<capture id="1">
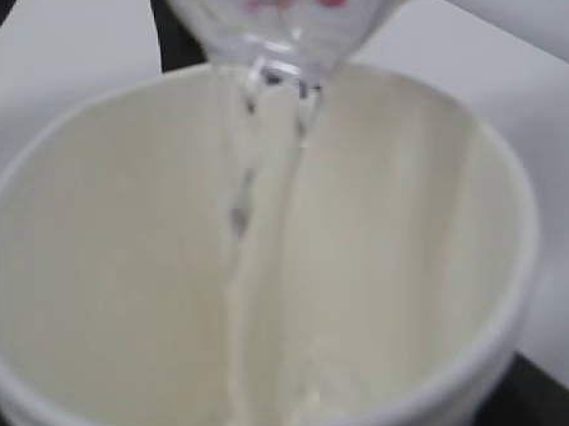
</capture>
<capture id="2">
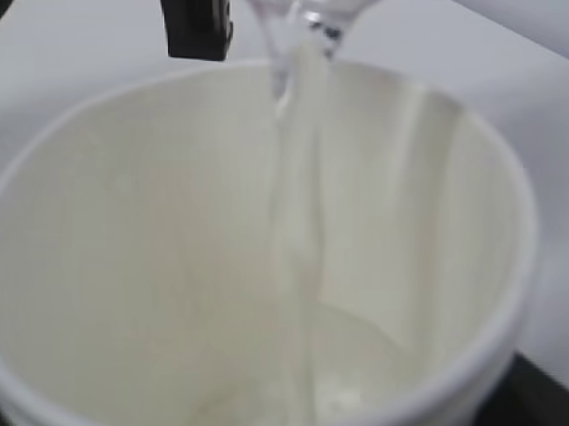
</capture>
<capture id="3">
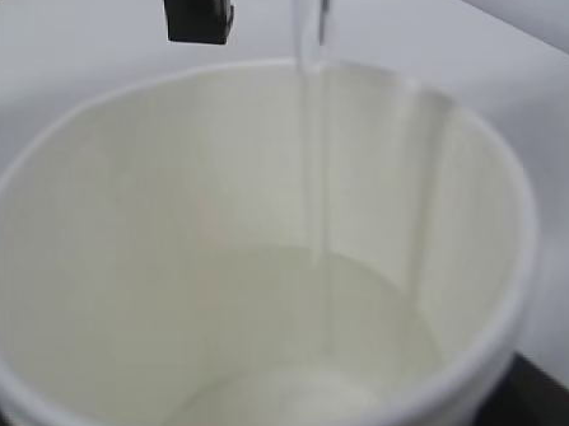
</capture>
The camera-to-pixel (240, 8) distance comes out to fifty-four centimetres.
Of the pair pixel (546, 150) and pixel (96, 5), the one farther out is pixel (96, 5).
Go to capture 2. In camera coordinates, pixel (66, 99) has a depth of forty-five centimetres.
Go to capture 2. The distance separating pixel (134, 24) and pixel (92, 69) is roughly eight centimetres.
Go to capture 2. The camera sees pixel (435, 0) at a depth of fifty-two centimetres.
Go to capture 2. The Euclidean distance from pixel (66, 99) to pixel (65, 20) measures fifteen centimetres.
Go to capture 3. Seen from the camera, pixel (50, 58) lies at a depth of forty-nine centimetres.
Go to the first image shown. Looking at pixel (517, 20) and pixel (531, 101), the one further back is pixel (517, 20).
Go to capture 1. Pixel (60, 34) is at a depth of fifty-four centimetres.
